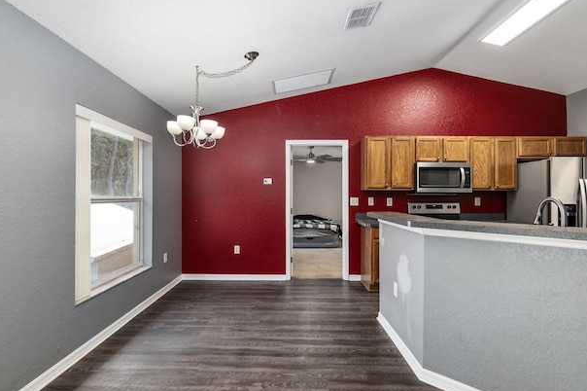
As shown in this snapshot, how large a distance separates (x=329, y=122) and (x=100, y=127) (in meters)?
2.85

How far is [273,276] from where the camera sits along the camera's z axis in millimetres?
4082

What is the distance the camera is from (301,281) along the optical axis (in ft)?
13.0

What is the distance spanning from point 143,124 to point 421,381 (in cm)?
347

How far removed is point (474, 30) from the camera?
117 inches

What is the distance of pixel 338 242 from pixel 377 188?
9.30ft

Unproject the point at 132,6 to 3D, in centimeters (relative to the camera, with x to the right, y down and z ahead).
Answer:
(-103, -121, 176)

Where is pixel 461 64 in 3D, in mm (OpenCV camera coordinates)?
(2295, -1789, 3806)

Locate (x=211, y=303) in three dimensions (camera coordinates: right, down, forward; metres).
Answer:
(-0.95, 1.25, 3.15)

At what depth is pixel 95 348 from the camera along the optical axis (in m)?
2.21

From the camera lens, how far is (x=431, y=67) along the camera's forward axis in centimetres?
406

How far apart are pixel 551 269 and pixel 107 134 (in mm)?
3485

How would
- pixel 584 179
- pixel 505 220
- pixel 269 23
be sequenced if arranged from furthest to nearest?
pixel 505 220, pixel 584 179, pixel 269 23

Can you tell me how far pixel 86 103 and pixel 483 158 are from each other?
4.52 meters

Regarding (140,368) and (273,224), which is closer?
(140,368)

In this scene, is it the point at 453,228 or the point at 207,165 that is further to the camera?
the point at 207,165

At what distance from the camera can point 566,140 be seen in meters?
3.71

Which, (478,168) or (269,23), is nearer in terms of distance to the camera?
(269,23)

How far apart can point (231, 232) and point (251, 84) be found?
2101 mm

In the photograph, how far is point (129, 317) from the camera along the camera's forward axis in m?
2.73

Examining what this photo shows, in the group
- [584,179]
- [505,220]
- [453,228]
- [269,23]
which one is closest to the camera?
[453,228]

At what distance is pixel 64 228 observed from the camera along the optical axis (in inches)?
78.0

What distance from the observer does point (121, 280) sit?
2669mm
